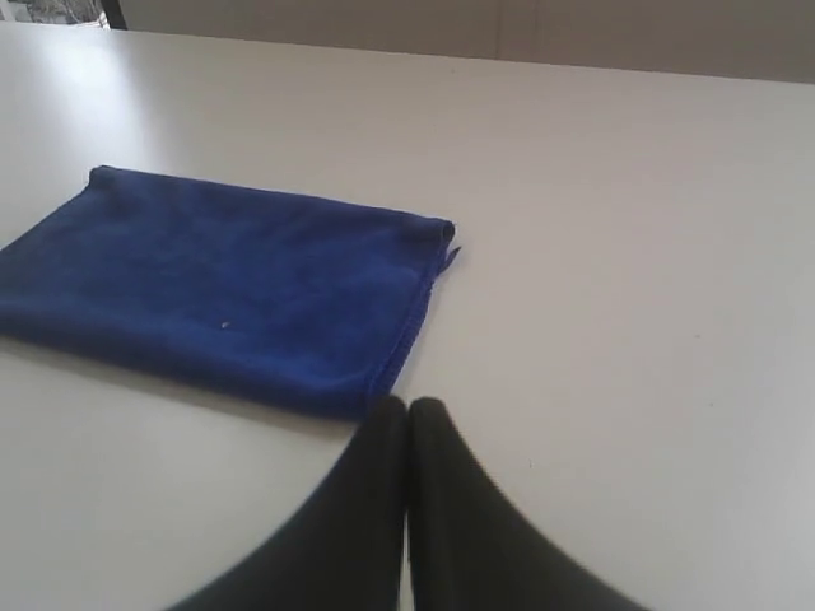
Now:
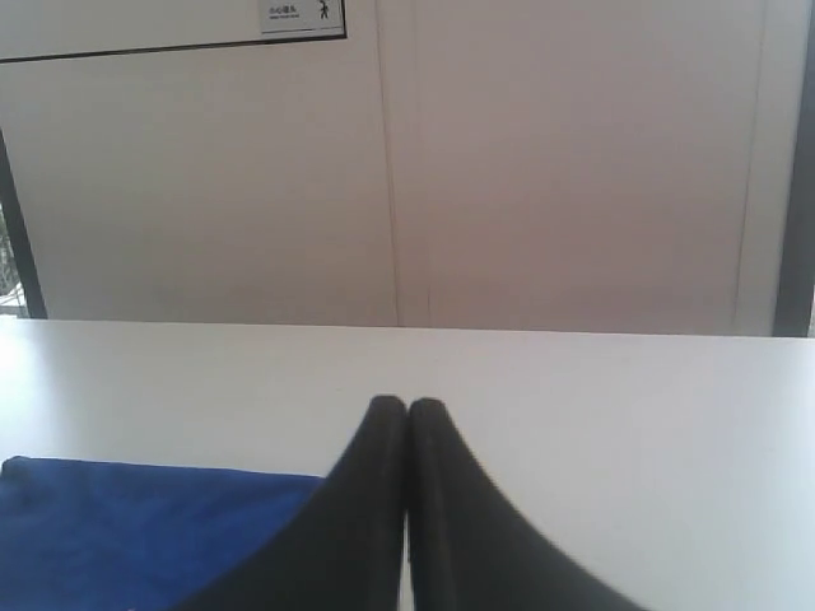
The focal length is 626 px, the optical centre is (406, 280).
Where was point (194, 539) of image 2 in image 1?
[284, 261]
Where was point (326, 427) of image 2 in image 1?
[421, 163]
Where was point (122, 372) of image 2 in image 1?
[205, 90]
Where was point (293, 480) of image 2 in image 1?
[386, 214]
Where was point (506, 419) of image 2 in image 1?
[628, 170]
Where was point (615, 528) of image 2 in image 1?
[750, 295]
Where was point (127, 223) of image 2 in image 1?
out of view
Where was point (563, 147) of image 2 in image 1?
out of view
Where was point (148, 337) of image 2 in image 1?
[230, 56]
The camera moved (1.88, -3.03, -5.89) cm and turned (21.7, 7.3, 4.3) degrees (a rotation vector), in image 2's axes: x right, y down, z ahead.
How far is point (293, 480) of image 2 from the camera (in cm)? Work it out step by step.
Same point in image 1: (386, 214)
Lens distortion: small
With the camera's turn undone = (386, 214) rotated by (-21.7, -7.3, -4.3) degrees = (307, 462)
Shift in y = 462 - 480 = -18 px
Pixels from centre = 462 - 280 = 182 px
Depth = (focal length * move down - pixels from centre * move ahead) / shift = (626 * (-3.03) - 182 * (-5.89)) / (-18) = (-1896.78 - (-1071.98)) / (-18) = -824.8 / (-18) = 45.8 cm
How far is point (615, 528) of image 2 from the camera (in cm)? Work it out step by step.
Same point in image 1: (750, 295)
Lens distortion: small
With the camera's turn undone = (750, 295) rotated by (-21.7, -7.3, -4.3) degrees = (682, 513)
Shift in x = 682 - 615 = 67 px
Pixels from centre = 682 - 406 = 276 px
Depth = (focal length * move right - pixels from centre * move ahead) / shift = (626 * 1.88 - 276 * (-5.89)) / 67 = (1176.88 - (-1625.64)) / 67 = 2802.52 / 67 = 41.8 cm
